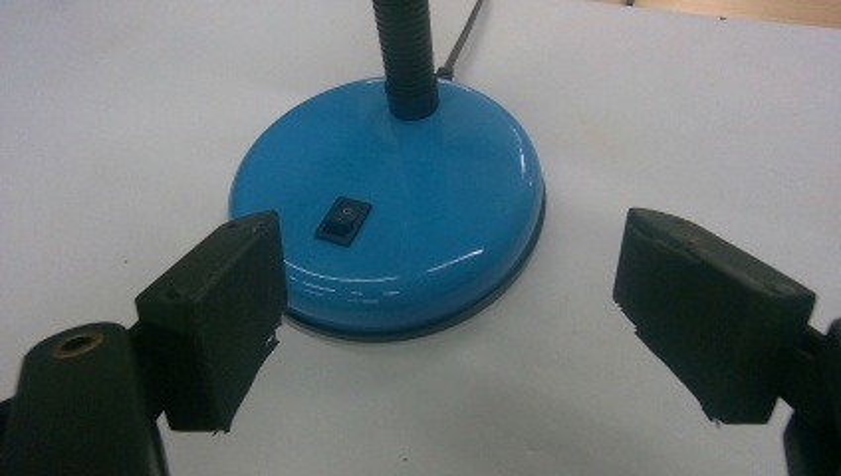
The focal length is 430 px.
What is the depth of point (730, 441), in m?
0.136
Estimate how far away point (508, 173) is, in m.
0.178
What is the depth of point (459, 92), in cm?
20.9
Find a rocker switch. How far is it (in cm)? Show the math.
Position in the image: (344, 219)
Edge pixels: (331, 241), (355, 201)
Size in pixels = √((355 - 331)² + (241 - 201)²) = 47 px
Actual size ≈ 1.9 cm
Depth = focal length · actual size / size in pixels = 430 · 1.9 / 47 = 17.4 cm
